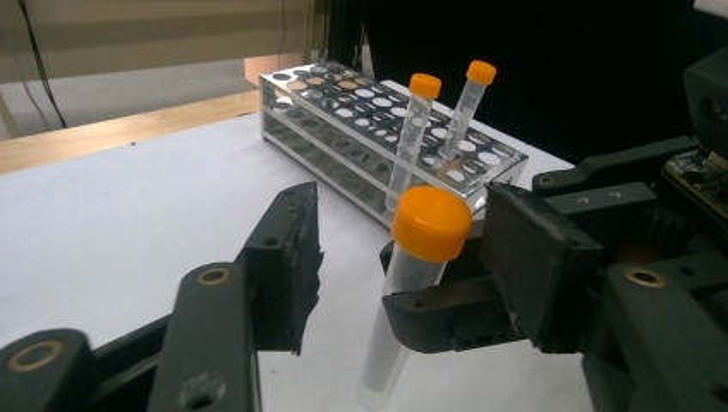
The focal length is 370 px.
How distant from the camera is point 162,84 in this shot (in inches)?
79.88

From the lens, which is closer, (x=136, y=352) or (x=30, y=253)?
(x=136, y=352)

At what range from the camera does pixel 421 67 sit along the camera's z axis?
1313 mm

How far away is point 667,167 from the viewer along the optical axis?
0.412ft

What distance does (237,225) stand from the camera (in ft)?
0.983

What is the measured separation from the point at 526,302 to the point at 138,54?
1605mm

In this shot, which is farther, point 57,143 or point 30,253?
point 57,143

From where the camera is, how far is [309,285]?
95mm

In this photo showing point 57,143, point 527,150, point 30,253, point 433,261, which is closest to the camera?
point 433,261

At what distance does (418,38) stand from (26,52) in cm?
122.3

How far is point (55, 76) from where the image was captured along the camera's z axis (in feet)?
3.917

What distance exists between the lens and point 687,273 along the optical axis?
0.098m

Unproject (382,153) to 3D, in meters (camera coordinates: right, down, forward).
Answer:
(0.014, -0.040, 0.287)

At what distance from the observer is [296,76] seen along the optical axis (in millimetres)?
375

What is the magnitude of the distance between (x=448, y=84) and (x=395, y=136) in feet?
3.398

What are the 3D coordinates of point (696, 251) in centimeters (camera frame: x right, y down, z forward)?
(9.9, 1.4, 11.0)

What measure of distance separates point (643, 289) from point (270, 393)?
19.2 cm

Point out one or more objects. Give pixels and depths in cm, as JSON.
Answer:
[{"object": "orange cap", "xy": [431, 224], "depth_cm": 10.1}]
